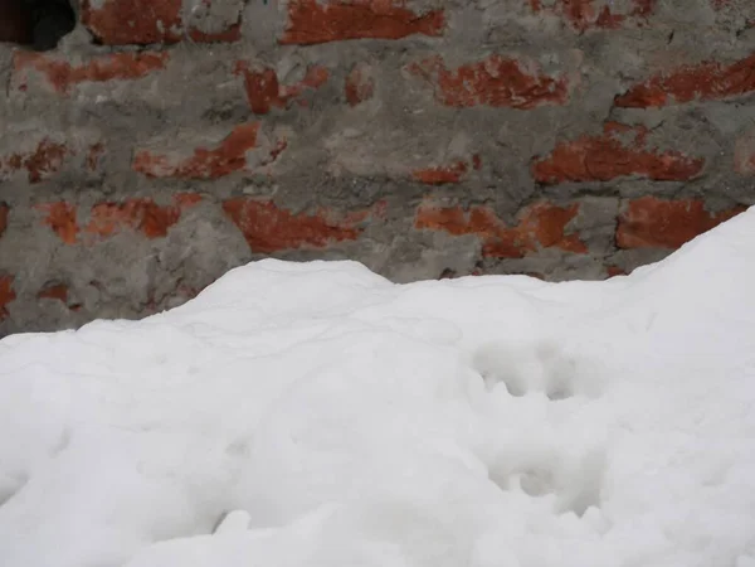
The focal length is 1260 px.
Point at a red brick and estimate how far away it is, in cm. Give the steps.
Location: (503, 236)
Edges: (414, 219), (578, 234)
Size in the image = √((578 - 414)² + (234 - 219)²) = 165 px
True size ≈ 23.0 cm
Distance from the camera = focal length · true size / size in the image = 1260 · 23.0 / 165 = 175.6 cm
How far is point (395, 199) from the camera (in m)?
1.771
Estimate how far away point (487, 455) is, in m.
1.148
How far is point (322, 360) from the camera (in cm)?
122.5
